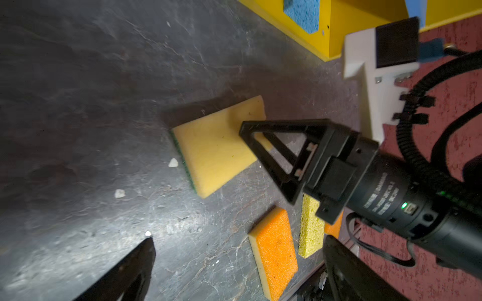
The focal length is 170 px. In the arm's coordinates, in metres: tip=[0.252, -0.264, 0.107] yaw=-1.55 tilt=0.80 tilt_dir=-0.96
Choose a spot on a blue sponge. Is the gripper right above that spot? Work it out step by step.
Blue sponge: pixel (302, 10)
Spot straight below the gripper: (172, 199)
Offset right in the image ≈ 0.181 m
Offset up in the image ≈ 0.232 m
Image right, in the arm's axes = (cos(yaw), sin(yaw)) = (cos(-1.55), sin(-1.55)) = (0.021, -1.000)
Image up, in the arm's axes = (-sin(yaw), cos(yaw)) = (1.000, 0.021)
Move = offset right · image right + offset up · image up = 0.181 · (0.021, -1.000) + 0.232 · (1.000, 0.021) = (0.236, -0.176) m
Goal = tip + move = (0.252, -0.264) + (0.236, -0.176) = (0.488, -0.440) m
Distance to move = √(0.236² + (-0.176)²) = 0.294 m
Lined up (within 0.02 m)? 0.294 ≥ 0.02, so no
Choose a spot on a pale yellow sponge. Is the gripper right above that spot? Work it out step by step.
Pale yellow sponge: pixel (312, 232)
Spot straight below the gripper: (172, 199)
Offset right in the image ≈ 0.262 m
Offset up in the image ≈ -0.115 m
Image right, in the arm's axes = (cos(yaw), sin(yaw)) = (cos(-1.55), sin(-1.55)) = (0.021, -1.000)
Image up, in the arm's axes = (-sin(yaw), cos(yaw)) = (1.000, 0.021)
Move = offset right · image right + offset up · image up = 0.262 · (0.021, -1.000) + (-0.115) · (1.000, 0.021) = (-0.109, -0.264) m
Goal = tip + move = (0.252, -0.264) + (-0.109, -0.264) = (0.143, -0.528) m
Distance to move = √((-0.109)² + (-0.264)²) = 0.286 m
Lined up (within 0.02 m)? 0.286 ≥ 0.02, so no
